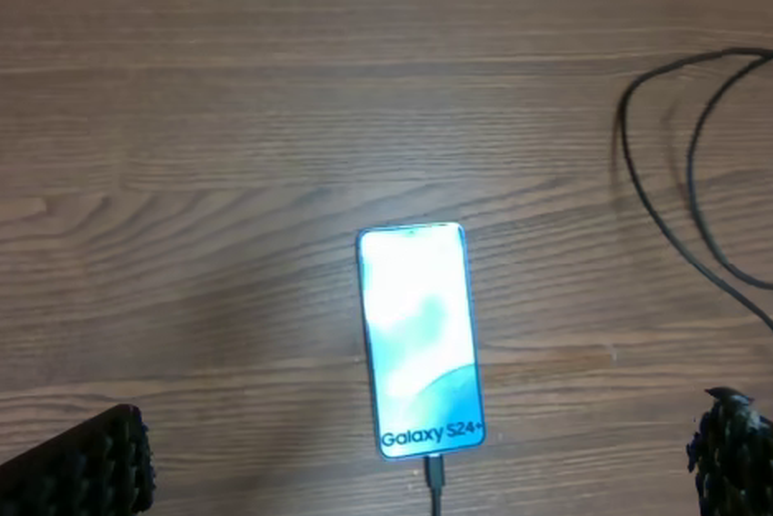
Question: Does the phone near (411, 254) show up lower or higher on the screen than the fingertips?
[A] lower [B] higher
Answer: B

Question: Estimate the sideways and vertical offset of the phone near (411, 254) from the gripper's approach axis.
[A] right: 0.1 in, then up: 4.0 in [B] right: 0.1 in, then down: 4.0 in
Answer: B

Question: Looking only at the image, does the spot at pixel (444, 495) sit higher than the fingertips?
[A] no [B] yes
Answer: A

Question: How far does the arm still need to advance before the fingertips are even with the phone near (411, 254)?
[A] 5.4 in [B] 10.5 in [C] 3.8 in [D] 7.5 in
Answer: B

